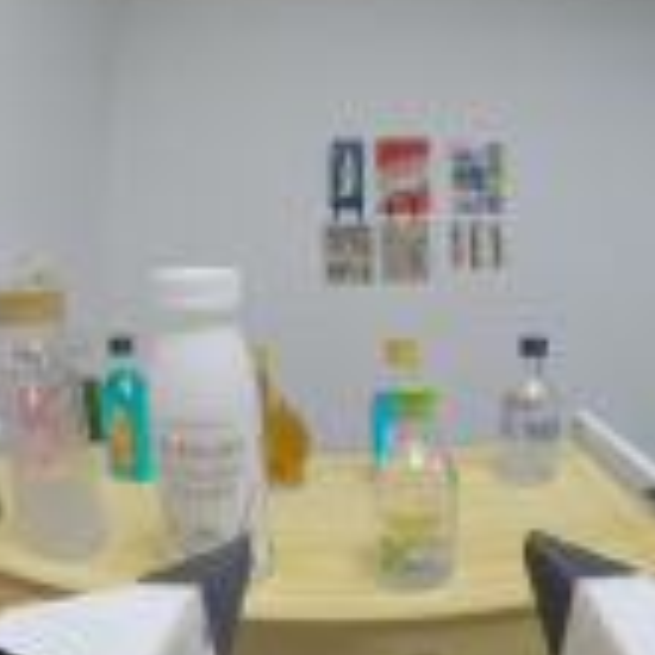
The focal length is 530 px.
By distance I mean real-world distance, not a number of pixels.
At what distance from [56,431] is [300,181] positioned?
185.8cm

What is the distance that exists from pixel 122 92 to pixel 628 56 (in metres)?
2.259

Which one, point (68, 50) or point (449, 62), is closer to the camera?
point (68, 50)

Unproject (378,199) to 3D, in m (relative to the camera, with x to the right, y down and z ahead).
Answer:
(0.192, -0.496, 1.972)

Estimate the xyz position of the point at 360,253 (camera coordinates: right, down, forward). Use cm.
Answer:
(12.5, -28.8, 200.2)

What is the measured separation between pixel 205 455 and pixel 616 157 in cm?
223.9

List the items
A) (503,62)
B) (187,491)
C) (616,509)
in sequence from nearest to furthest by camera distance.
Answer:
(187,491) → (616,509) → (503,62)

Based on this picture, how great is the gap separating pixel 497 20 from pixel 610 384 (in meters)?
1.654

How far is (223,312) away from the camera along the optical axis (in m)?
0.215

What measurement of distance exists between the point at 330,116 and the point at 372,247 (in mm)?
551

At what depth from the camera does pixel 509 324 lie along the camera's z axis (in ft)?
6.588

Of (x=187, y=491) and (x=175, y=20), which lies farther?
(x=175, y=20)

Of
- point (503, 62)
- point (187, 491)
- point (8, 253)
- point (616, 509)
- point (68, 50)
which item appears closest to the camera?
point (187, 491)

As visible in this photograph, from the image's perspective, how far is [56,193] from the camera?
163.3cm

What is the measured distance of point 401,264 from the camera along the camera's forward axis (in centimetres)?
200.0

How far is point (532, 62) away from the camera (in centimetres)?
185.3

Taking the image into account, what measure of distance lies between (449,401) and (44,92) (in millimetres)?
1936

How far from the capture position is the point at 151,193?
2019 millimetres

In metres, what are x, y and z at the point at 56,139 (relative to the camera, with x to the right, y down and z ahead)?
(-0.982, -0.645, 1.589)

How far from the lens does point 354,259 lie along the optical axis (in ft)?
6.583

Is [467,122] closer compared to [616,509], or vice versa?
[616,509]

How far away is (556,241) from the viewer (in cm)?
195.2

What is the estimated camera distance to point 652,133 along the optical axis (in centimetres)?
185.8
